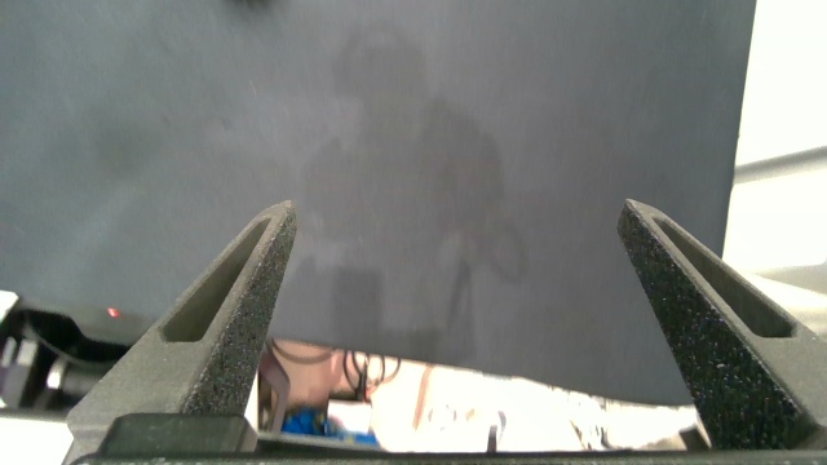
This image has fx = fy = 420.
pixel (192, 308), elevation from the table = 18.3 centimetres
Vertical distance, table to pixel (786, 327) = 21.3 centimetres
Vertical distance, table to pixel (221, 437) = 21.2 centimetres
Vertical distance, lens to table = 27.7 centimetres
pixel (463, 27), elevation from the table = 0.0 centimetres
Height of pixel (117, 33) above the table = 0.0 centimetres
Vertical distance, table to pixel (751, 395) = 21.6 centimetres
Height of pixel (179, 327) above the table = 18.6 centimetres
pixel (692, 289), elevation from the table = 20.1 centimetres
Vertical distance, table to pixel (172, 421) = 20.9 centimetres
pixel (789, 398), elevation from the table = 22.4 centimetres
